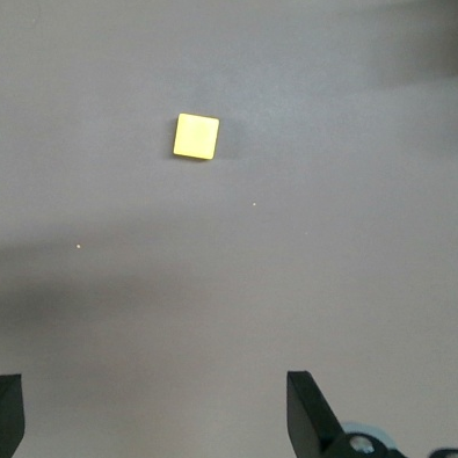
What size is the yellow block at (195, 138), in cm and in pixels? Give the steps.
Actual size ≈ 5.0 cm
Opposite edges: (193, 157), (199, 116)
Apparent size = √((199 - 193)² + (157 - 116)²) = 41 px
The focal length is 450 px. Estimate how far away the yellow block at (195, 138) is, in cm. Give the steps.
Depth = focal length × actual size / apparent size = 450 × 5.0 / 41 = 54.9 cm
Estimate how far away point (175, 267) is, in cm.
61.8
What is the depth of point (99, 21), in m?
0.573
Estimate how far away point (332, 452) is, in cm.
10.4
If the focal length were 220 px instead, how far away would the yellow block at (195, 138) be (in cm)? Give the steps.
Depth = focal length × actual size / apparent size = 220 × 5.0 / 41 = 26.8 cm
